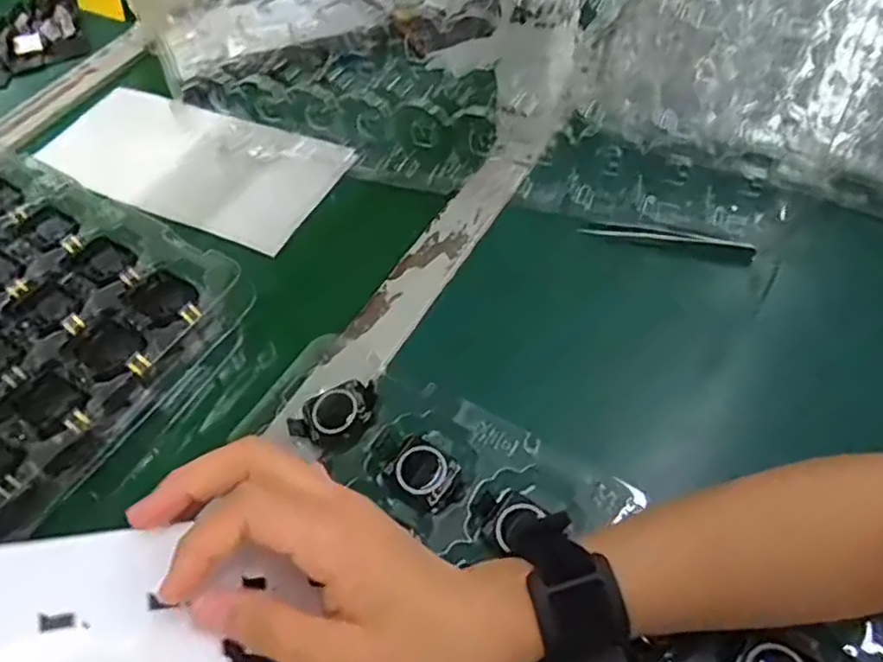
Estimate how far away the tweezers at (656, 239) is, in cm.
45.0
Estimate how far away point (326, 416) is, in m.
0.376
